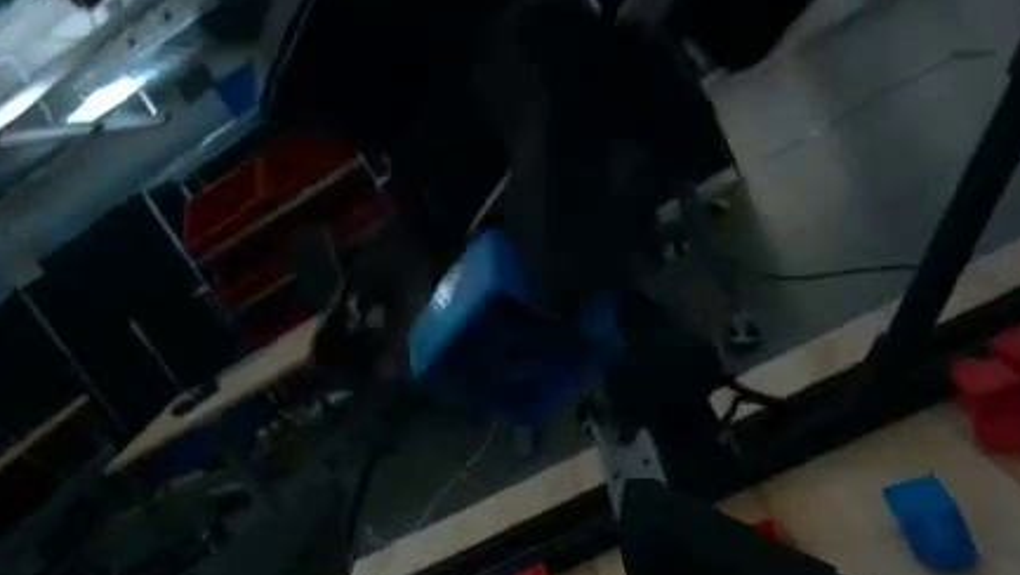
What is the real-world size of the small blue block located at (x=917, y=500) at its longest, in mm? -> 58 millimeters
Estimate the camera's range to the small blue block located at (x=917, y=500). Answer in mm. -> 460 millimeters
